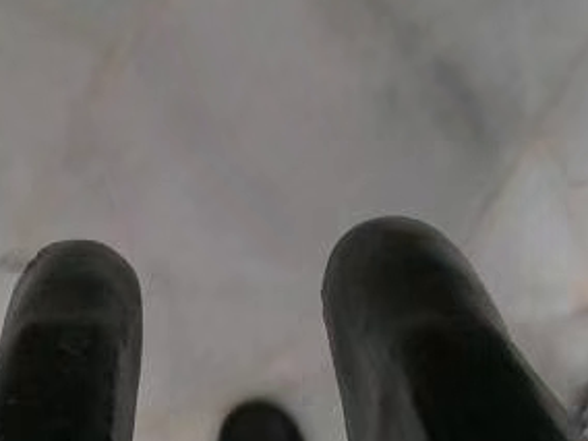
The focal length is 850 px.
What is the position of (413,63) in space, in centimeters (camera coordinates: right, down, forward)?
(9.2, -12.4, 67.4)

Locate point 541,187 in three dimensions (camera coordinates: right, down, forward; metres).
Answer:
(0.190, -0.026, 0.676)

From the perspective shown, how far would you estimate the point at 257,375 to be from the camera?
0.650 m

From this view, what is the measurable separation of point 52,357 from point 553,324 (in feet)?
2.111

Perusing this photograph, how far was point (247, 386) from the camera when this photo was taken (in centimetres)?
64.9

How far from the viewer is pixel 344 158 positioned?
0.666 m

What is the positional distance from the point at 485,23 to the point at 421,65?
0.060 meters

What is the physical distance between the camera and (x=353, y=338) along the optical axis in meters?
0.092

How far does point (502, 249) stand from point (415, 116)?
12.3cm

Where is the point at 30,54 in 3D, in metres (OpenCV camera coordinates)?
(-0.213, -0.135, 0.650)

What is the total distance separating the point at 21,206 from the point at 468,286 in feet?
1.971

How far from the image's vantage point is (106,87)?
65.4 cm

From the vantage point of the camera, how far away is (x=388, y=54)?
2.208 ft

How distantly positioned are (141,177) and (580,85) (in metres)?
0.351

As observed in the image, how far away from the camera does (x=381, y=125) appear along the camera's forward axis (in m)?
0.669

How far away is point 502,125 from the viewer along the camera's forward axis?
677 millimetres

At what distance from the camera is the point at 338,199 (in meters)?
0.663

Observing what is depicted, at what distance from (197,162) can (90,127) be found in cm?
9.1
